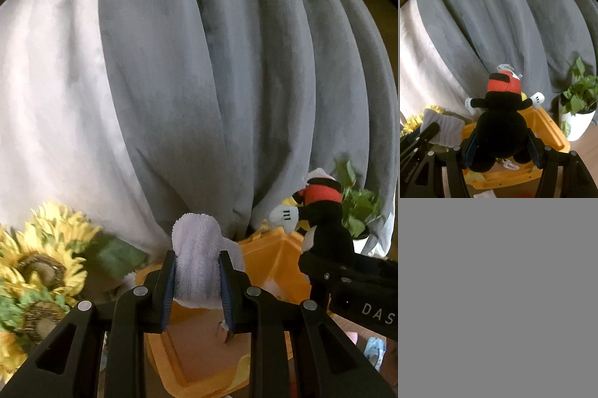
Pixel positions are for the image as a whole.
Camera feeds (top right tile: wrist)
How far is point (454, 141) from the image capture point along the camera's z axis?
13.9 cm

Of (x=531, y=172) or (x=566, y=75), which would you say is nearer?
(x=531, y=172)

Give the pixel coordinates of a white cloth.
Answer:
(483, 195)

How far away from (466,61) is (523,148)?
0.802 feet

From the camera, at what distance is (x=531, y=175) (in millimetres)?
195

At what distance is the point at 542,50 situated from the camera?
8.41 inches

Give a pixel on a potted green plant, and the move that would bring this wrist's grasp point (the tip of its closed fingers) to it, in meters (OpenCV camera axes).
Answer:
(579, 107), offset (0.168, -0.031, 0.019)

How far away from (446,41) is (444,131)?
0.241 m

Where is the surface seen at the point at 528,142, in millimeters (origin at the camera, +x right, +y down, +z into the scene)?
(31, 46, 89)

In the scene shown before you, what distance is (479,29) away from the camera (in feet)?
0.659

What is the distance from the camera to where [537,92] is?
0.285 metres

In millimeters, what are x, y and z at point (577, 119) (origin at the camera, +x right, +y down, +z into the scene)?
(210, 51, 182)

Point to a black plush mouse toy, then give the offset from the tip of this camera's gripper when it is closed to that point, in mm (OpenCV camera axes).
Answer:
[502,121], offset (-2, -21, -35)

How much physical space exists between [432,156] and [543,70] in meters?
0.297

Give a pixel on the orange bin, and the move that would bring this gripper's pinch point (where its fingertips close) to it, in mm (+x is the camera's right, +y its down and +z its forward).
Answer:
(550,129), offset (123, 30, 71)

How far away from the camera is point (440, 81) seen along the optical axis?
293mm

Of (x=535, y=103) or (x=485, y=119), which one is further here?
(x=535, y=103)

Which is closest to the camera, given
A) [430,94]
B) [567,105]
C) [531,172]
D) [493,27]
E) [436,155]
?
[436,155]

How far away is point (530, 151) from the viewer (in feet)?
0.258

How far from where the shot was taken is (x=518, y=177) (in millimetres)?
202
